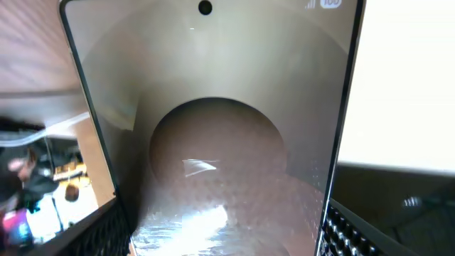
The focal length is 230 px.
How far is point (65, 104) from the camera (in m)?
0.489
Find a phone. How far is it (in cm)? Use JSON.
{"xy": [215, 75], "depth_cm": 7.2}
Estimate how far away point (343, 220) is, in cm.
8.1
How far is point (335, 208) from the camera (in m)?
0.087
